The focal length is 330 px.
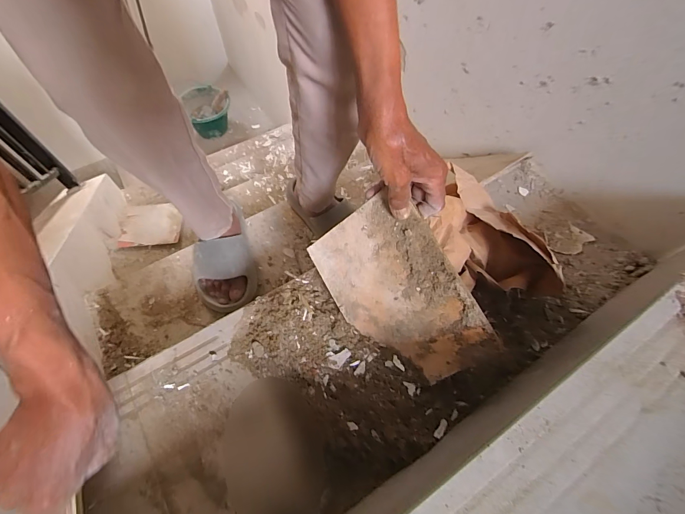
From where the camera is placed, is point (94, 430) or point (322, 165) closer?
point (94, 430)

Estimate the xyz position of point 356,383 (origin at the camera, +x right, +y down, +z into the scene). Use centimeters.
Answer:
(1.7, 14.6, 38.0)

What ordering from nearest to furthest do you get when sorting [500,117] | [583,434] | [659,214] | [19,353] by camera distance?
[19,353], [583,434], [659,214], [500,117]

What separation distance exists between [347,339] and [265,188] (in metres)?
0.72

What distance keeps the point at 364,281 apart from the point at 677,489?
31.3 cm

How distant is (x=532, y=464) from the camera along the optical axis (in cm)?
24.3

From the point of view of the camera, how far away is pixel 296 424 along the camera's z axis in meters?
0.40

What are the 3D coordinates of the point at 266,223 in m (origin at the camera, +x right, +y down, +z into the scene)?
(-0.174, -0.076, 0.750)

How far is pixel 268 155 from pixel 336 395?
43.48 inches

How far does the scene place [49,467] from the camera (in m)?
0.25

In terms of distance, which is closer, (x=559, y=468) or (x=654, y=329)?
(x=559, y=468)

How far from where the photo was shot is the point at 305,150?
50.6 centimetres

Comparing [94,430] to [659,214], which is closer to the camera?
[94,430]

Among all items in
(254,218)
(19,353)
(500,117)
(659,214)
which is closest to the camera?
(19,353)

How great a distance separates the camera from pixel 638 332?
0.948 feet

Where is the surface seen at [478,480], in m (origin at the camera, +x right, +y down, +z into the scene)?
(0.098, 0.161, 0.238)

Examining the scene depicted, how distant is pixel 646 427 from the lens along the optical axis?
0.25 m

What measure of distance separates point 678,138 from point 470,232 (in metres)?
0.29

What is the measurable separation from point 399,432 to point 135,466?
1.005ft

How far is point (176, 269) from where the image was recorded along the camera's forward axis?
69.5cm

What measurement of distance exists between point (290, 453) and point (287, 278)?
35.9 centimetres

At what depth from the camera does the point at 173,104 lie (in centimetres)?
39.8

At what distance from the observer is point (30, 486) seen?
24.2cm
